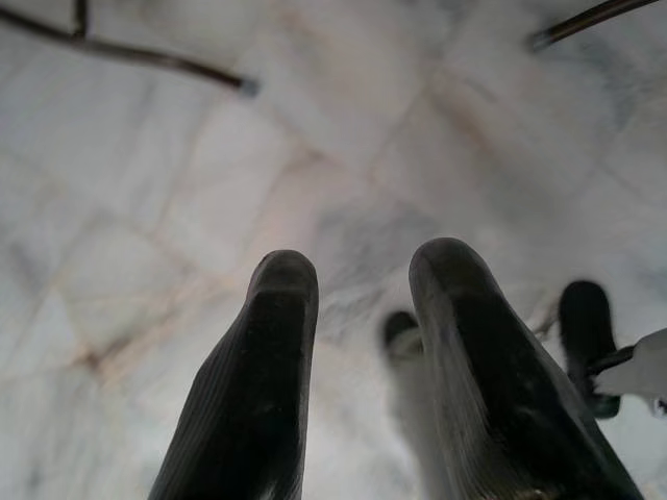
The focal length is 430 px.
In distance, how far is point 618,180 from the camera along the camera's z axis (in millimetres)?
616

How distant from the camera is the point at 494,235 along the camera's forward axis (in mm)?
627

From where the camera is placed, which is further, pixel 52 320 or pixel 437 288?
pixel 52 320

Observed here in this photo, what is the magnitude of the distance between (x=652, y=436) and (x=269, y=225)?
0.643m

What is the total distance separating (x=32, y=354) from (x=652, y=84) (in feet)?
3.447

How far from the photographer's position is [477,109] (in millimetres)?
636

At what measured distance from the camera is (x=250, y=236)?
655 millimetres

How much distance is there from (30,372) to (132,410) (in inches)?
7.19

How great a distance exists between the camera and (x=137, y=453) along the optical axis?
2.164 feet

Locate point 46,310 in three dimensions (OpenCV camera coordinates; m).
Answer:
(-0.470, 0.101, 0.679)

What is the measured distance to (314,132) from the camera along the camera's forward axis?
2.147ft

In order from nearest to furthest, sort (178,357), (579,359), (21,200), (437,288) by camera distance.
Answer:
1. (437,288)
2. (579,359)
3. (178,357)
4. (21,200)

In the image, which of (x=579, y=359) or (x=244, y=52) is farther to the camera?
(x=244, y=52)

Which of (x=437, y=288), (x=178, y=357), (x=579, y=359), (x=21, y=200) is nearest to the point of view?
(x=437, y=288)

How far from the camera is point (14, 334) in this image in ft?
2.234

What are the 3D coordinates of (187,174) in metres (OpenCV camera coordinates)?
(-0.240, -0.121, 0.678)

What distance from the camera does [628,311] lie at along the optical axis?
60.8 cm

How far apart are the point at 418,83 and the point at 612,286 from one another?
42.0 cm

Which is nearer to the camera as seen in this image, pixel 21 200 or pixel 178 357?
pixel 178 357

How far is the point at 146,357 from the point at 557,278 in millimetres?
642

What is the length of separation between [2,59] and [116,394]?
2.386ft

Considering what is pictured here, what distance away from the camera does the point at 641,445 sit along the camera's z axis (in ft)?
1.972

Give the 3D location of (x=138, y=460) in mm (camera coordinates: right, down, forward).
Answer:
(-312, 336, 659)
